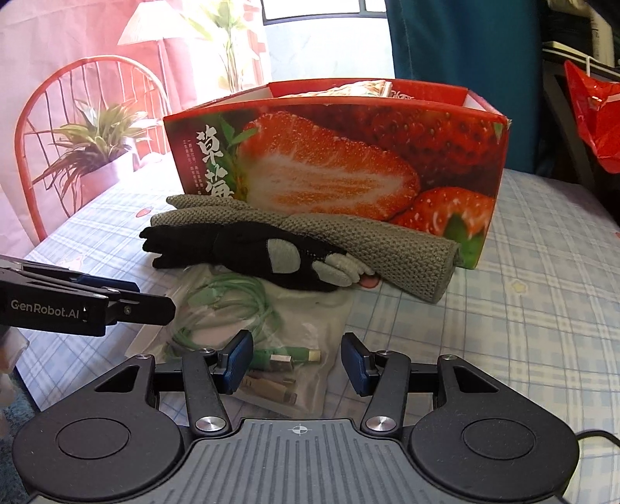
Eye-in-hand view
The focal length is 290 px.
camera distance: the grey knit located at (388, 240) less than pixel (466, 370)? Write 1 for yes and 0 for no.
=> 0
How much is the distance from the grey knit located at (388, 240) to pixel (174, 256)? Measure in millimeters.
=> Roughly 188 mm.
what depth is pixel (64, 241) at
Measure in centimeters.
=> 36.1 cm from the camera.
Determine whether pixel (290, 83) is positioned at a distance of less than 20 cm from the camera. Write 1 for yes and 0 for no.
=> 0
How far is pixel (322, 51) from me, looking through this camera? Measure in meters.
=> 1.537 m.
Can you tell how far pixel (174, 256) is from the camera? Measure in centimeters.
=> I'd say 25.4 cm.
